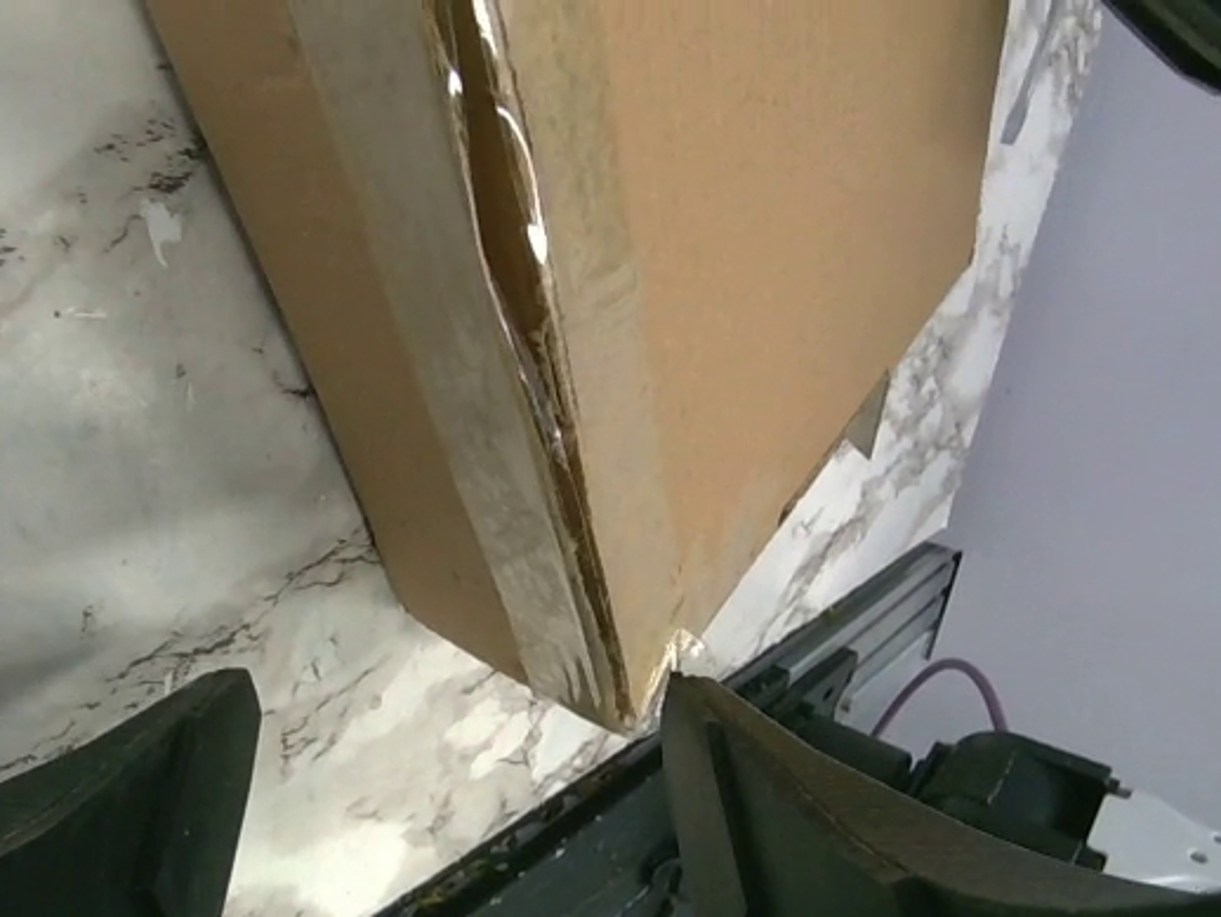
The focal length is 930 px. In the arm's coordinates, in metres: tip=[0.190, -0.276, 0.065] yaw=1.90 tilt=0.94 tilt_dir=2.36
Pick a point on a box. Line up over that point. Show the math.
Box: pixel (602, 258)
Where the gripper would land: (248, 590)
Offset right in the picture ≈ 0.019 m
Offset up in the picture ≈ 0.066 m
Picture right, in the arm's axes = (cos(yaw), sin(yaw)) = (cos(1.90), sin(1.90)) = (-0.323, 0.946)
Picture up, in the arm's axes = (-sin(yaw), cos(yaw)) = (-0.946, -0.323)
Move = offset right · picture right + offset up · picture up = 0.019 · (-0.323, 0.946) + 0.066 · (-0.946, -0.323) = (-0.069, -0.003) m
New position = tip + move = (0.190, -0.276) + (-0.069, -0.003) = (0.121, -0.279) m
Length of the move = √((-0.069)² + (-0.003)²) = 0.069 m
Lined up to begin with (within 0.02 m)? 0.069 ≥ 0.02, so no
